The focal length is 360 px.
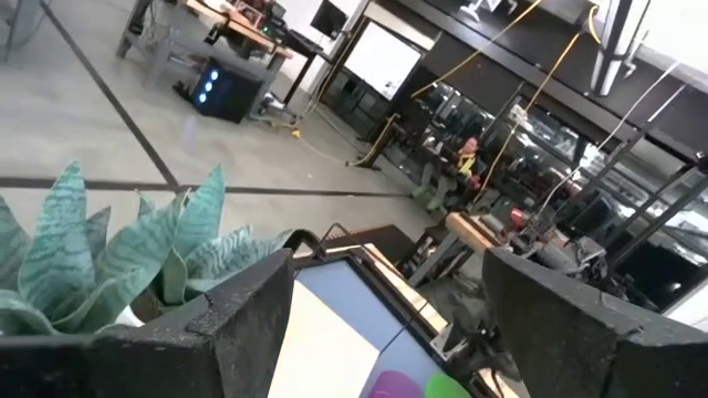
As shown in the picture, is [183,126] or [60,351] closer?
[60,351]

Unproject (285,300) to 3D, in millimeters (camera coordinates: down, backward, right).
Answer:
(26, -95, -19)

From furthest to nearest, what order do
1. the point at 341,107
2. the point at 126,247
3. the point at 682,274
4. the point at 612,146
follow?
the point at 341,107, the point at 612,146, the point at 682,274, the point at 126,247

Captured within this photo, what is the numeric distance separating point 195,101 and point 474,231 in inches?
119.60

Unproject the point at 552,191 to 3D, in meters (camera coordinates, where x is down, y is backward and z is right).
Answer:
(-0.137, -4.425, 2.424)

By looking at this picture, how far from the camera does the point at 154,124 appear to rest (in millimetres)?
2992

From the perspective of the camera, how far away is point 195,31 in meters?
3.449

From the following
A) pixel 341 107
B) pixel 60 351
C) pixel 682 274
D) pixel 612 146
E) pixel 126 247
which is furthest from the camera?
pixel 341 107

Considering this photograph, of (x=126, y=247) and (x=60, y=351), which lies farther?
(x=126, y=247)

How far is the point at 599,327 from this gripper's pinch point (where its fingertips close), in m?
0.057

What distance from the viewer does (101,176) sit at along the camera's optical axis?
2.098 meters

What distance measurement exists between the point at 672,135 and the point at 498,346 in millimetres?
4635

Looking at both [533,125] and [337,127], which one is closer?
[533,125]

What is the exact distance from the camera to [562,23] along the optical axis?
14.400ft

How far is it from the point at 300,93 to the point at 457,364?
5235mm

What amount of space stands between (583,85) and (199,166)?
4475mm

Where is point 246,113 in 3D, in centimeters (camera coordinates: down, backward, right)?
(-101.0, -403.3, -125.3)

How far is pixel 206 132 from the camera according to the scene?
3469mm

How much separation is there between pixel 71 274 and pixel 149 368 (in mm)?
316

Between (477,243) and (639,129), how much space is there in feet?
10.545

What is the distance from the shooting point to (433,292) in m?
2.886

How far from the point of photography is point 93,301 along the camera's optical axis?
0.938 ft

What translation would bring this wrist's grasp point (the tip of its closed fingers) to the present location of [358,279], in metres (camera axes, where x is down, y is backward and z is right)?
(0.174, -0.800, -0.006)

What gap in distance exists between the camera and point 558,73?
14.615 ft

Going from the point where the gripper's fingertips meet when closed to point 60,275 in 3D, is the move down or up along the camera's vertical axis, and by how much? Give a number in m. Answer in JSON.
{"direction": "down", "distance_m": 0.038}

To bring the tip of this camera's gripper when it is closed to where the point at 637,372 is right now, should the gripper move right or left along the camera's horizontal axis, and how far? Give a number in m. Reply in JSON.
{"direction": "right", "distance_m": 0.034}

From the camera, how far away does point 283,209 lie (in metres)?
3.090
